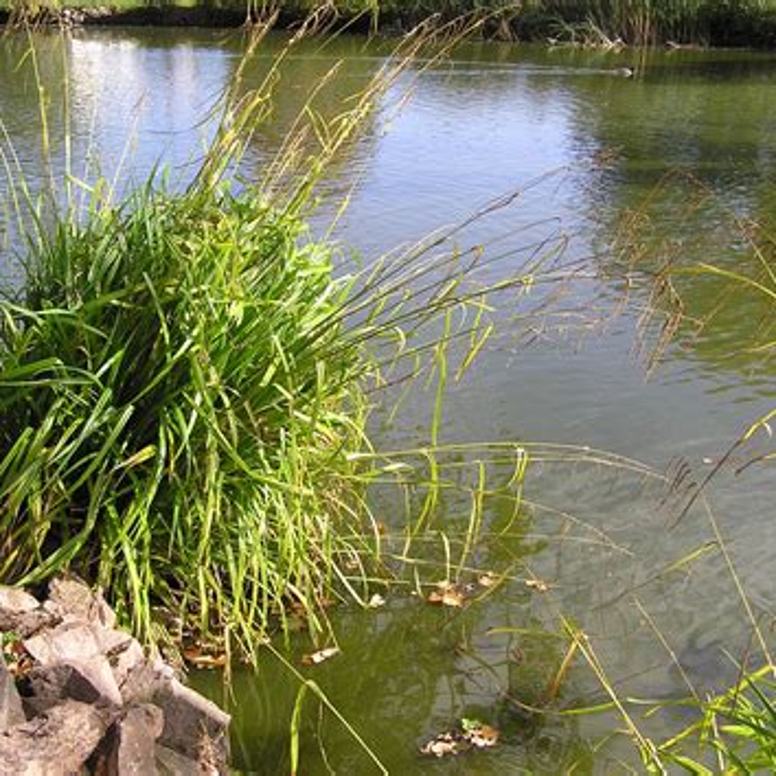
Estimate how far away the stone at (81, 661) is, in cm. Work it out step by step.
Edge pixels: (64, 622), (92, 702)
Actual span ≈ 23.2 cm
Span in the image = √((92 − 64)² + (702 − 622)²) = 85 px
Focal length ≈ 1080 px
Distance = focal length × actual span / span in the image = 1080 × 23.2 / 85 = 294.8 cm
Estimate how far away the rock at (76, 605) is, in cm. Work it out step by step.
Edge pixels: (45, 601), (116, 617)
Actual span ≈ 22.3 cm
Span in the image = √((116 − 45)² + (617 − 601)²) = 73 px
Distance = focal length × actual span / span in the image = 1080 × 22.3 / 73 = 329.9 cm
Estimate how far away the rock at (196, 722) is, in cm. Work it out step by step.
Edge pixels: (152, 701), (229, 746)
Actual span ≈ 24.1 cm
Span in the image = √((229 − 152)² + (746 − 701)²) = 89 px
Distance = focal length × actual span / span in the image = 1080 × 24.1 / 89 = 292.4 cm
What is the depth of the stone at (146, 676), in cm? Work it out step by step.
Edge pixels: (117, 676), (176, 676)
Actual span ≈ 16.4 cm
Span in the image = 176 − 117 = 59 px
Distance = focal length × actual span / span in the image = 1080 × 16.4 / 59 = 300.2 cm
